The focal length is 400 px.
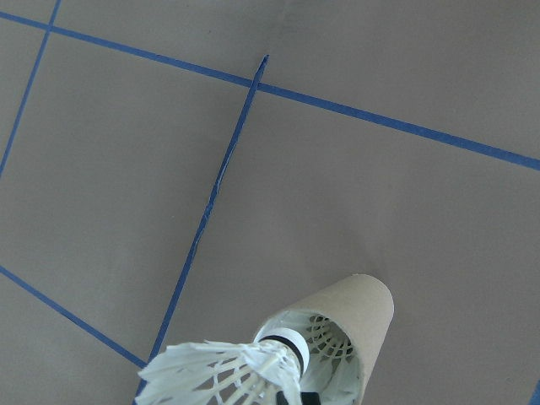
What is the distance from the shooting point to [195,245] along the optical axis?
515 millimetres

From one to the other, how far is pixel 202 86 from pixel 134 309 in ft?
1.03

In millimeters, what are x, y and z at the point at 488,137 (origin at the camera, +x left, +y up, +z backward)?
(-221, 73, -400)

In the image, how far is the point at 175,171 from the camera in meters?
0.54

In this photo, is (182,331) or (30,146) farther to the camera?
(30,146)

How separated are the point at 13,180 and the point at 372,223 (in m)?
0.58

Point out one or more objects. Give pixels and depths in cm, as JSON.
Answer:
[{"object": "bucket", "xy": [363, 308], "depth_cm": 29.0}]

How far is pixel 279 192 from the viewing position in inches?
18.80

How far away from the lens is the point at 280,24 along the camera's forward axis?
496 millimetres

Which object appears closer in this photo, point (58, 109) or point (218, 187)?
point (218, 187)

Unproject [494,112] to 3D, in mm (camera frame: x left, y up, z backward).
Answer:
(-227, 98, -400)

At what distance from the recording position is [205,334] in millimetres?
499

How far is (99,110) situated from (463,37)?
492mm

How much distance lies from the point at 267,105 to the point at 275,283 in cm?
21.9

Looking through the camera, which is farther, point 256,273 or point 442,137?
point 256,273

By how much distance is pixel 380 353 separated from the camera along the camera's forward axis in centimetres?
42.0

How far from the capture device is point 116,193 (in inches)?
22.43

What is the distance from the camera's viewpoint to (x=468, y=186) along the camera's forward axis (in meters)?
0.40
